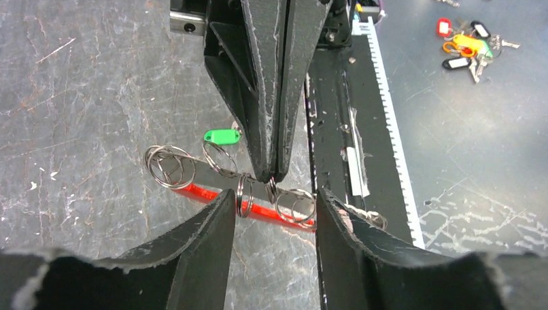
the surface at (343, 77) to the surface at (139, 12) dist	36.7cm
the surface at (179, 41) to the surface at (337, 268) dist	48.2cm
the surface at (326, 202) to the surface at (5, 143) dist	46.7cm
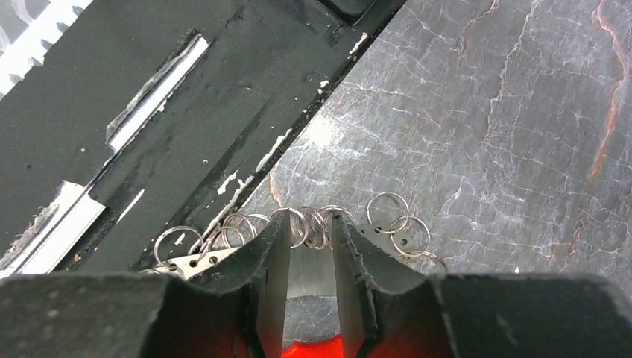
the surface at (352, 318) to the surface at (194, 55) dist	14.7cm
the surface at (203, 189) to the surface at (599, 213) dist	25.0cm
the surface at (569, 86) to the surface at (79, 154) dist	28.6cm
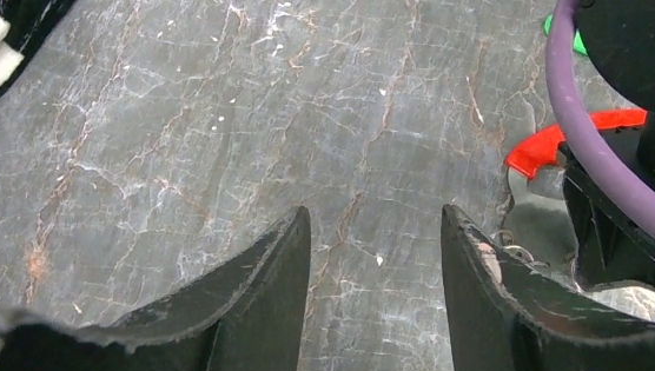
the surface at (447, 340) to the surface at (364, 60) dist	18.0cm
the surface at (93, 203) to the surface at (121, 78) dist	8.1cm
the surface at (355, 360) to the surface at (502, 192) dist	13.2cm
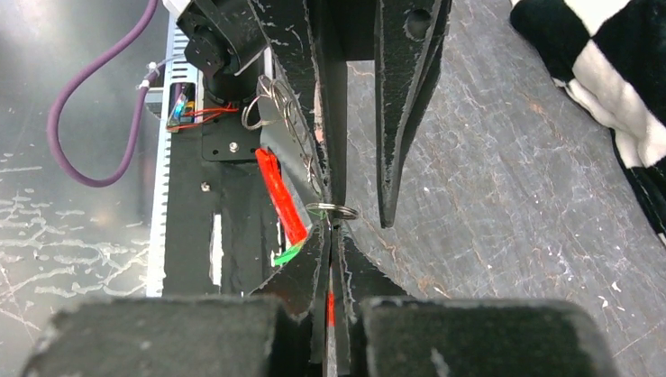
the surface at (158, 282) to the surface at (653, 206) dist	54.8cm
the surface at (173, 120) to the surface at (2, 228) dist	18.9cm
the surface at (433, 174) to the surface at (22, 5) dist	54.3cm
